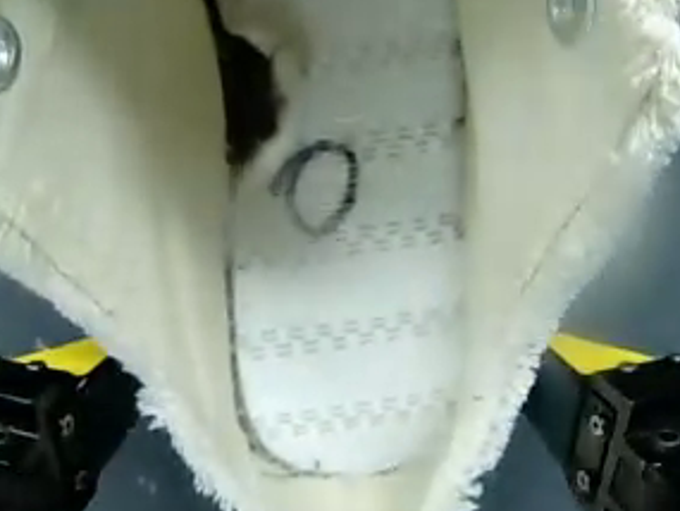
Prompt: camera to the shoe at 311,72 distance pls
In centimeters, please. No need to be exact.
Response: That's 13 cm.

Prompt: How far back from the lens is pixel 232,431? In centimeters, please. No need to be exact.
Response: It's about 12 cm away.

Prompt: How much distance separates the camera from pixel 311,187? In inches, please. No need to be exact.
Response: The depth is 5 in.

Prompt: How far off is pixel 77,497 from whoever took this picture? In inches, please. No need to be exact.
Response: The depth is 3 in.

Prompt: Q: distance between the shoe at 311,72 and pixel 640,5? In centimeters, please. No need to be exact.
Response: Roughly 10 cm.

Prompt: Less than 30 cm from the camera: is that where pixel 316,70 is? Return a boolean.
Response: true

